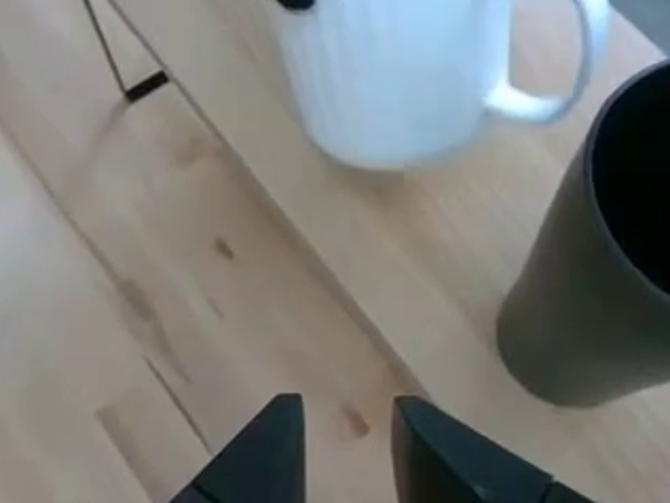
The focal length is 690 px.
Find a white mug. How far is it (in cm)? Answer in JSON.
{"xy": [394, 47], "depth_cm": 22.2}
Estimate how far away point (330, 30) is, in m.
0.22
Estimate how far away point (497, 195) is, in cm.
30.7
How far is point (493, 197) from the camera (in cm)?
30.7
